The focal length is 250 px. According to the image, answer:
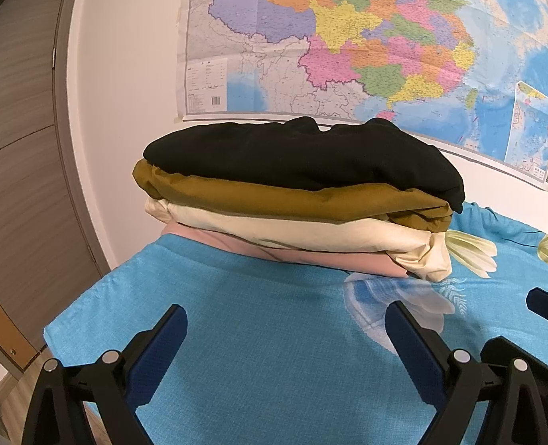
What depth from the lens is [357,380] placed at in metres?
0.17

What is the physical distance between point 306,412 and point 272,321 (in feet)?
0.33

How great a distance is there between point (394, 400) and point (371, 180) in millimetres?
219

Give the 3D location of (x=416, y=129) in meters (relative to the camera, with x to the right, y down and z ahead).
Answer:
(0.276, -0.188, 0.398)

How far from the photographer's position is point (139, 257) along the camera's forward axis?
30.9 centimetres

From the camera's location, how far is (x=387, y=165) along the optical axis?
233 millimetres

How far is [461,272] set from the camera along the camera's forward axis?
28.5 cm

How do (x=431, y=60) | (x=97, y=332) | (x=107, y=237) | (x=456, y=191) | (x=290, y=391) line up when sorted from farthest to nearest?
(x=107, y=237)
(x=431, y=60)
(x=456, y=191)
(x=97, y=332)
(x=290, y=391)

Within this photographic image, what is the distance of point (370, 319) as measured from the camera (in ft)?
0.76

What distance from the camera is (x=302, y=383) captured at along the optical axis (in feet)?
0.56

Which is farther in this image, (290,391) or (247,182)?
(247,182)

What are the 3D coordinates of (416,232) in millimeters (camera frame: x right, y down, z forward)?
(171, 10, 260)

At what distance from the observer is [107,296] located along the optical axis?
242 millimetres

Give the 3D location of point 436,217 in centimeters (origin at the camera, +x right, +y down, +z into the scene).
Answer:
(21.1, -1.0, 27.0)

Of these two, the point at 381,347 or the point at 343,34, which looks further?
the point at 343,34

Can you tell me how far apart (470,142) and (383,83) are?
21.0 cm

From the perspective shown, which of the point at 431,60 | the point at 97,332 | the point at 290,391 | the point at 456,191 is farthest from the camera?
the point at 431,60

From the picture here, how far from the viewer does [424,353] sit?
0.07 m

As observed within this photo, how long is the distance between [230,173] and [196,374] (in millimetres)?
214

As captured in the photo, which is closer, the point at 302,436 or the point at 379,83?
the point at 302,436

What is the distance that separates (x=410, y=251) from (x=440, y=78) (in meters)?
0.36

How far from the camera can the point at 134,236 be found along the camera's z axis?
101.0 centimetres

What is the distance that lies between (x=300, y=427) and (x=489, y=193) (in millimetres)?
545
